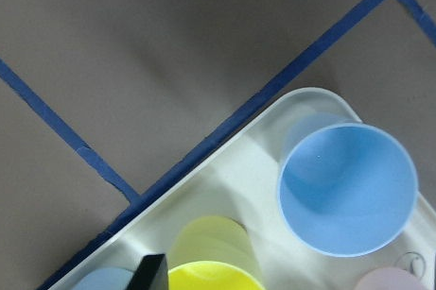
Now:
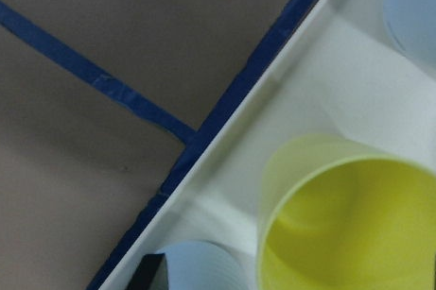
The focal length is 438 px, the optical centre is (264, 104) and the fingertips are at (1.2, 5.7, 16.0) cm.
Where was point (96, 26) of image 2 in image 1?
[87, 114]
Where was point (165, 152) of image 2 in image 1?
[115, 205]
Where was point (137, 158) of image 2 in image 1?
[95, 205]
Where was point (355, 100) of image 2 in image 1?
[253, 199]
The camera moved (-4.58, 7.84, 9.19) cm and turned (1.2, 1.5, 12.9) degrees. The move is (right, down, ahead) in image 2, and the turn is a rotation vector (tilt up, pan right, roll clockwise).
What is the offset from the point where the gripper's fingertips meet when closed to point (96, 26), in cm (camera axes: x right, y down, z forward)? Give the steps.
In image 1: (87, 114)
Lens distortion: small
Corrected for the turn = (87, 114) rotated by (-1.2, -1.5, -12.9) degrees = (81, 164)
Disparity in y = 164 - 26 = 138 px
Pixels from centre = 164 - 104 = 60 px
Depth = (focal length × move down - pixels from centre × move ahead) / disparity = (438 × 7.84 - 60 × 9.19) / 138 = (3433.92 - 551.4) / 138 = 2882.52 / 138 = 20.9 cm
Right of the camera = (x - centre x) × depth / focal length = (96 - 264) × 20.9 / 438 = -8.0 cm
Down from the camera = (y - centre y) × depth / focal length = (26 - 104) × 20.9 / 438 = -3.7 cm
From the fingertips = (right, down, depth) - fingertips = (-8.0, -3.7, 20.9) - (1.2, 5.7, 16.0) = (-9.2, -9.4, 4.9) cm
Between the fingers? no
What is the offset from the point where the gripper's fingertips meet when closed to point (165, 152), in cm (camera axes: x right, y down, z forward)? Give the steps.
In image 1: (115, 205)
Lens distortion: small
Corrected for the turn = (115, 205) rotated by (-1.2, -1.5, -12.9) degrees = (129, 248)
Disparity in y = 248 - 152 = 96 px
Pixels from centre = 248 - 104 = 144 px
Depth = (focal length × move down - pixels from centre × move ahead) / disparity = (438 × 7.84 - 144 × 9.19) / 96 = (3433.92 - 1323.36) / 96 = 2110.56 / 96 = 22.0 cm
Right of the camera = (x - centre x) × depth / focal length = (165 - 264) × 22.0 / 438 = -5.0 cm
Down from the camera = (y - centre y) × depth / focal length = (152 - 104) × 22.0 / 438 = 2.4 cm
From the fingertips = (right, down, depth) - fingertips = (-5.0, 2.4, 22.0) - (1.2, 5.7, 16.0) = (-6.2, -3.3, 6.0) cm
Between the fingers? no
